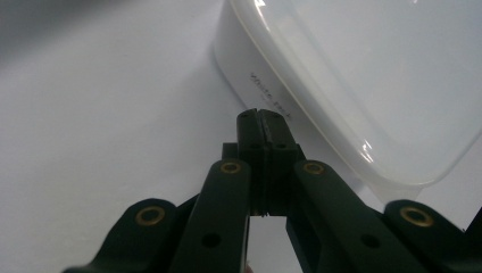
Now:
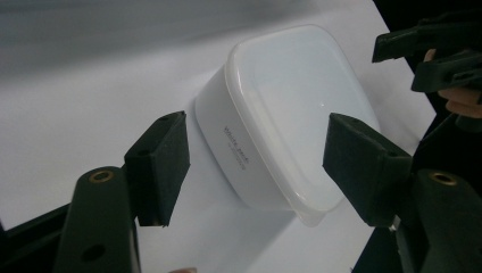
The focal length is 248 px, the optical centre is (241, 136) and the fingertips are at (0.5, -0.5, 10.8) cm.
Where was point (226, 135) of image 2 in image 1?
[256, 85]
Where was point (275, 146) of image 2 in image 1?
[326, 93]
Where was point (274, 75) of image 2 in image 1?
out of view
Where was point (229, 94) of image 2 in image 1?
[245, 32]
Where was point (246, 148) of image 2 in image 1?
[283, 100]
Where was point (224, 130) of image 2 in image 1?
[251, 78]
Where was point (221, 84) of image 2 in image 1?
[234, 20]
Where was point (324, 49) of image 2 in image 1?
out of view
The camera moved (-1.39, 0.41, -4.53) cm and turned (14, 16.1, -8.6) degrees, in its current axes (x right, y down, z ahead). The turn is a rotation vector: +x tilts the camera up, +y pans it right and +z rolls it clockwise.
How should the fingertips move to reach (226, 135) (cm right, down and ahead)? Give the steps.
Same point in image 1: (256, 85)
Lens distortion: small
Corrected for the turn = (256, 85) rotated by (-14, -16.1, 8.6) degrees = (189, 144)
Disparity in x = 189 - 226 = -37 px
Pixels from centre = 189 - 241 = -52 px
Depth = (focal length * move right - pixels from centre * move ahead) / disparity = (248 * (-1.39) - (-52) * (-4.53)) / (-37) = (-344.72 - 235.56) / (-37) = -580.28 / (-37) = 15.7 cm
Right of the camera = (x - centre x) * depth / focal length = (226 - 241) * 15.7 / 248 = -0.9 cm
Down from the camera = (y - centre y) * depth / focal length = (135 - 136) * 15.7 / 248 = -0.1 cm
From the fingertips = (right, down, depth) - fingertips = (-0.9, -0.1, 15.7) - (0.5, -0.5, 10.8) = (-1.4, 0.4, 4.9) cm
Between the fingers? no
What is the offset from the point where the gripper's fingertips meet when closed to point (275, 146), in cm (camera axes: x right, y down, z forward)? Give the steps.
Same point in image 1: (326, 93)
Lens distortion: small
Corrected for the turn = (326, 93) rotated by (-14, -16.1, 8.6) degrees = (253, 162)
Disparity in x = 253 - 275 = -22 px
Pixels from centre = 253 - 241 = 12 px
Depth = (focal length * move right - pixels from centre * move ahead) / disparity = (248 * (-1.39) - 12 * (-4.53)) / (-22) = (-344.72 - (-54.36)) / (-22) = -290.36 / (-22) = 13.2 cm
Right of the camera = (x - centre x) * depth / focal length = (275 - 241) * 13.2 / 248 = 1.8 cm
Down from the camera = (y - centre y) * depth / focal length = (146 - 136) * 13.2 / 248 = 0.5 cm
From the fingertips = (right, down, depth) - fingertips = (1.8, 0.5, 13.2) - (0.5, -0.5, 10.8) = (1.3, 1.0, 2.4) cm
Between the fingers? no
